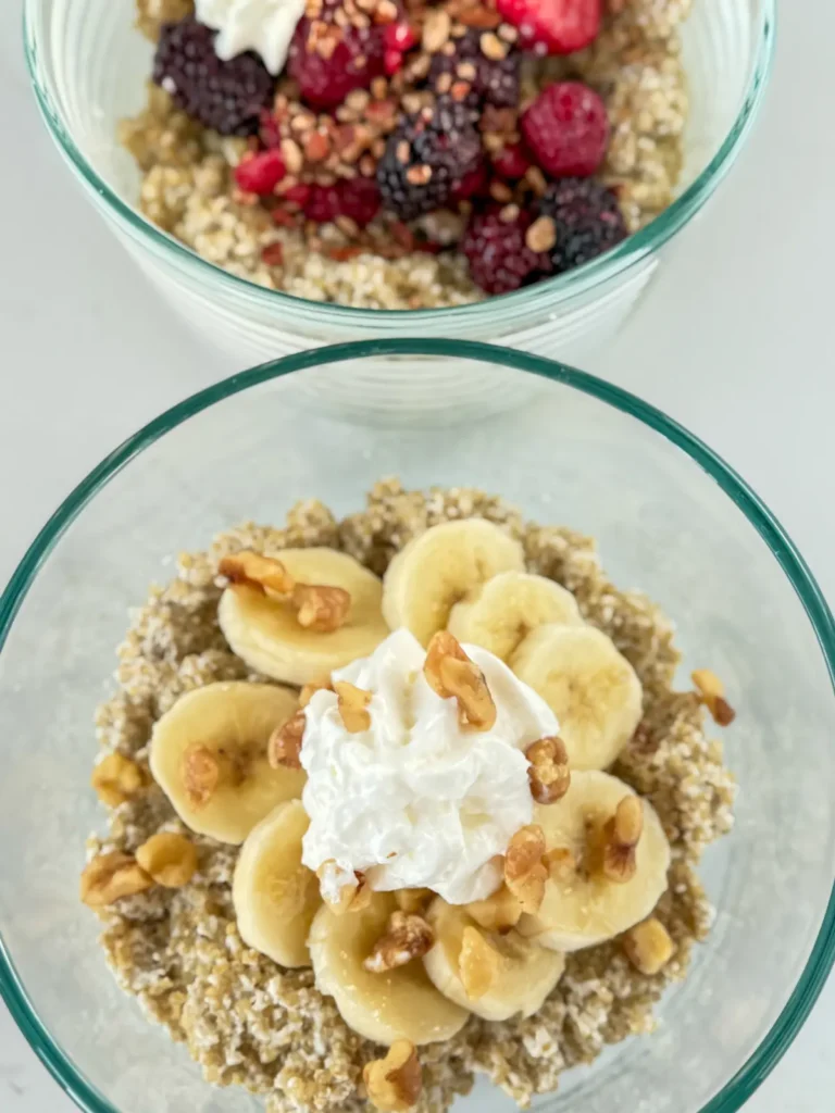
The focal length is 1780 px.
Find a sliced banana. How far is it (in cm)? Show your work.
Position in the image: (585, 884)
Edge pixels: (581, 948), (609, 775)
Apparent size = sqrt((609 - 581)^2 + (948 - 775)^2) = 175 px
Actual size: about 3.1 cm
Depth = focal length * actual size / apparent size = 1780 * 3.1 / 175 = 31.5 cm
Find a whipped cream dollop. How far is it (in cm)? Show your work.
Position in the image: (418, 777)
Edge pixels: (333, 899), (500, 661)
Apparent size = sqrt((500 - 333)^2 + (899 - 661)^2) = 291 px
Actual size: about 4.9 cm
Depth = focal length * actual size / apparent size = 1780 * 4.9 / 291 = 30.0 cm
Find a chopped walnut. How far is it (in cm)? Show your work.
Position in the image: (459, 682)
Edge pixels: (432, 638), (489, 729)
Apparent size = sqrt((489 - 432)^2 + (729 - 638)^2) = 107 px
Actual size: about 1.8 cm
Depth = focal length * actual size / apparent size = 1780 * 1.8 / 107 = 29.9 cm
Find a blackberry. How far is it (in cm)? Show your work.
Position in the image: (212, 79)
Edge pixels: (159, 37), (259, 116)
Apparent size = sqrt((259 - 159)^2 + (116 - 37)^2) = 127 px
Actual size: about 2.6 cm
Depth = focal length * actual size / apparent size = 1780 * 2.6 / 127 = 36.4 cm
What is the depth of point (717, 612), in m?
0.348
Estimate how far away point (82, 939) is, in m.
0.331
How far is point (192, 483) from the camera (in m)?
0.348
